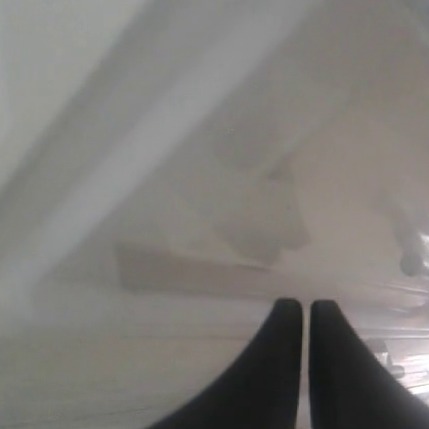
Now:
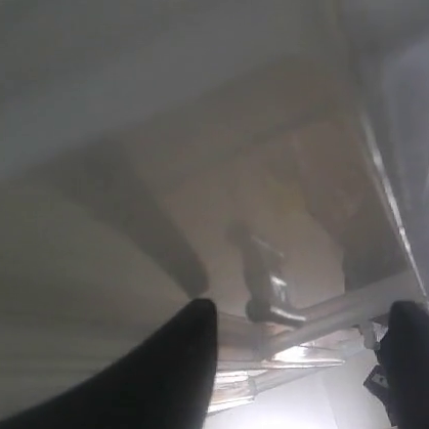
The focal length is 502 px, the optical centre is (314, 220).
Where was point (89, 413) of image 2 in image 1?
on the gripper
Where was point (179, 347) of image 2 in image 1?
on the gripper
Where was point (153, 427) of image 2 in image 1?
on the gripper
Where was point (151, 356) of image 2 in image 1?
on the gripper
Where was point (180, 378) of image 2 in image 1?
on the gripper
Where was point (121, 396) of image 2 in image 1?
on the gripper
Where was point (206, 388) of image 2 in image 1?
on the gripper
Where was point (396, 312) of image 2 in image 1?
on the gripper
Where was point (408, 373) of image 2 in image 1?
on the gripper
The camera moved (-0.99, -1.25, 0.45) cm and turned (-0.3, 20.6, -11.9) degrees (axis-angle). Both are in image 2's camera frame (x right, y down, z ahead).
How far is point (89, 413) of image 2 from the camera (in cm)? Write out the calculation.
Same point in image 1: it moves with the camera, so can't triangulate
Depth by eye ~ 6.7 cm
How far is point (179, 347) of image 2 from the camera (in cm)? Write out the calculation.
Same point in image 1: it moves with the camera, so can't triangulate
Depth by eye ~ 9.0 cm
